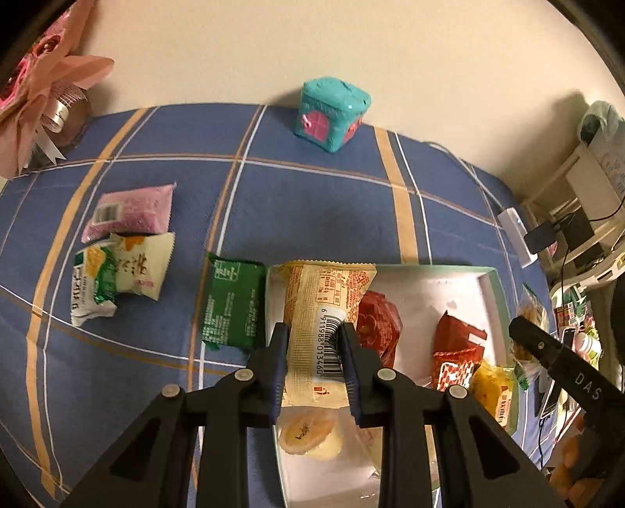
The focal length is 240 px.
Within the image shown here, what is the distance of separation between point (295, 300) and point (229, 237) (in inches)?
4.89

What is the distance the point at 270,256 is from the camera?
0.733ft

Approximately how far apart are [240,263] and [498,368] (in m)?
0.298

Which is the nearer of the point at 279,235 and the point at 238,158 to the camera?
the point at 279,235

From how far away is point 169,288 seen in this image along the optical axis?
0.190m

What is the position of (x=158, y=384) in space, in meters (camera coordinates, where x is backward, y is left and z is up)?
(-0.156, 0.130, -0.098)

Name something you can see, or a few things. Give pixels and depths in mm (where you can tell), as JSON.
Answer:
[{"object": "white-green pack", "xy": [96, 281]}, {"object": "white box", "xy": [461, 269], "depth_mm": 244}, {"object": "teal toy box", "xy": [332, 113], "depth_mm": 248}, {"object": "pink bouquet", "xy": [39, 90]}, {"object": "green pack", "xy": [234, 305], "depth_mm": 176}, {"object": "barcode", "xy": [326, 312], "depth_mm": 127}]

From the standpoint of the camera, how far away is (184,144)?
0.260 metres

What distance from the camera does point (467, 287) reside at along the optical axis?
0.873 feet

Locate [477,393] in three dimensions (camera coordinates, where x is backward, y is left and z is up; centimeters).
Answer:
(-19.2, -18.2, -13.7)

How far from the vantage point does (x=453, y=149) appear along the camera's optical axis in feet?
1.294

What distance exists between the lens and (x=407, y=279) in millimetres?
242

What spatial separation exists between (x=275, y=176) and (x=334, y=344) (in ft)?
0.698

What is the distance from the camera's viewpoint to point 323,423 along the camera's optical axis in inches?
5.73

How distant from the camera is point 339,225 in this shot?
0.255 m

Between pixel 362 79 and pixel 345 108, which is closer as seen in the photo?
pixel 345 108

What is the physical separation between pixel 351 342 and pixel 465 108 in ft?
1.541

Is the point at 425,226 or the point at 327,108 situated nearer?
the point at 327,108
